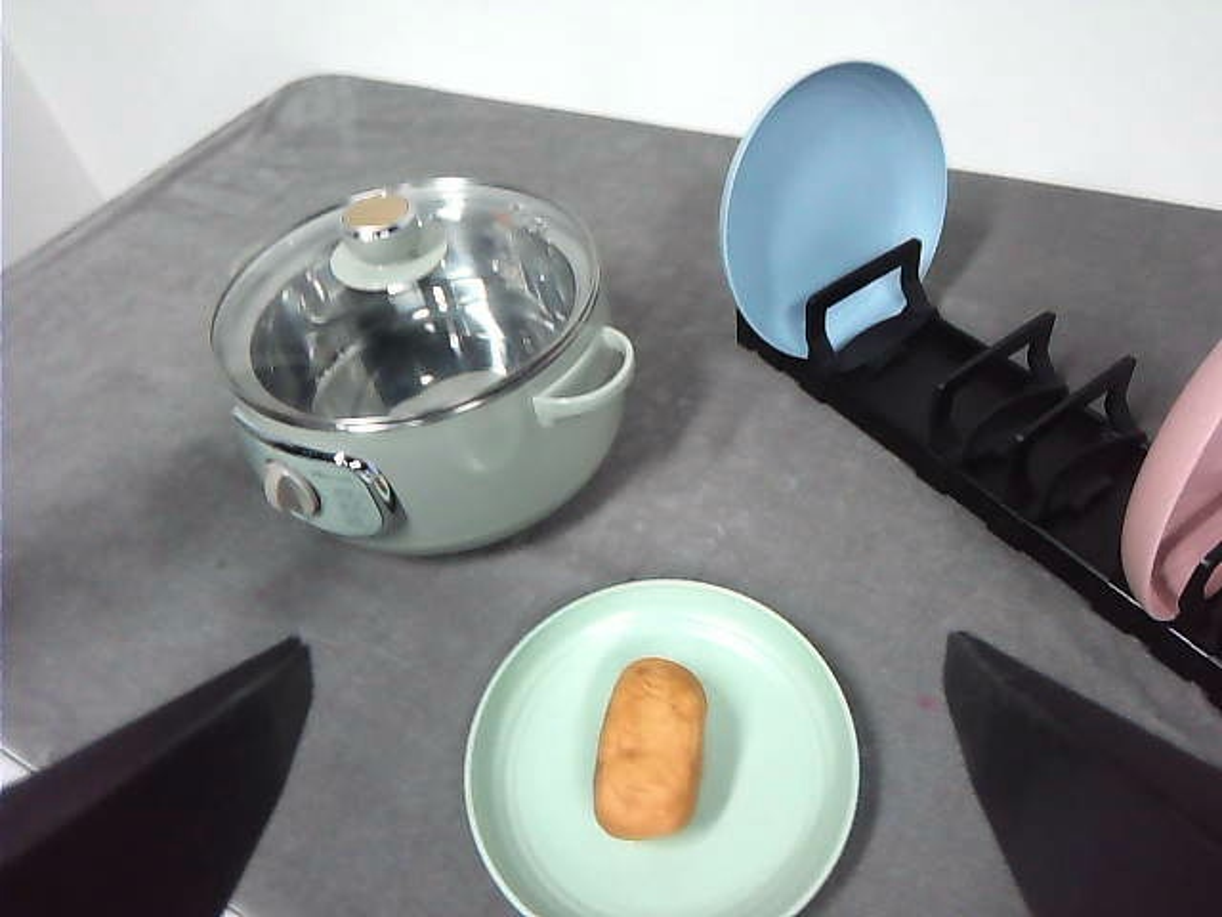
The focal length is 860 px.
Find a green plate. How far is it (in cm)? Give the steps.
Pixel: (760, 845)
Opposite edges: (468, 748), (856, 748)
Apparent size = 856 - 468 = 388 px
Physical size ≈ 19.8 cm
Distance from the camera = focal length · physical size / apparent size = 860 · 19.8 / 388 = 43.9 cm
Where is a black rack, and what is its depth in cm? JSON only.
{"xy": [990, 428], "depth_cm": 56.4}
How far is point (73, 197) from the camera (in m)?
1.48
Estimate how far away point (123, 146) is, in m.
1.41
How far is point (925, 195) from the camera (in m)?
0.63
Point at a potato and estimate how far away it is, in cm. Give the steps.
Pixel: (652, 744)
Opposite edges: (640, 838), (662, 660)
Apparent size = √((662 - 640)² + (838 - 660)²) = 179 px
Physical size ≈ 8.5 cm
Distance from the camera = focal length · physical size / apparent size = 860 · 8.5 / 179 = 40.8 cm
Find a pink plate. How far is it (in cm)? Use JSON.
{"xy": [1152, 558], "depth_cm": 40.3}
